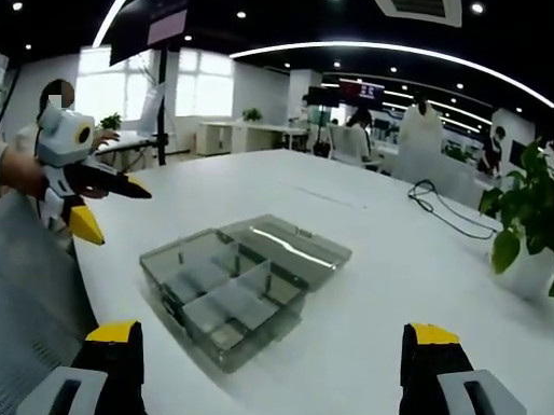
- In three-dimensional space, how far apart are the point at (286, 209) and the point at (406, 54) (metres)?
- The distance separating the point at (286, 209) and the point at (406, 54) is roughly 5.053 m.
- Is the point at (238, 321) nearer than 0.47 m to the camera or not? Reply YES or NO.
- YES
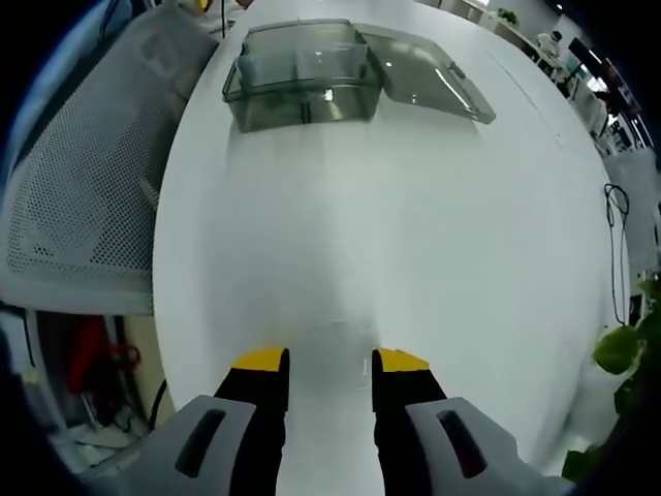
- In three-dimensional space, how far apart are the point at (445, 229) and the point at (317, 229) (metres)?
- The distance separating the point at (445, 229) and the point at (317, 229) is roughly 0.090 m.
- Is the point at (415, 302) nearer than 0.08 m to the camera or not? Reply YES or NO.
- NO
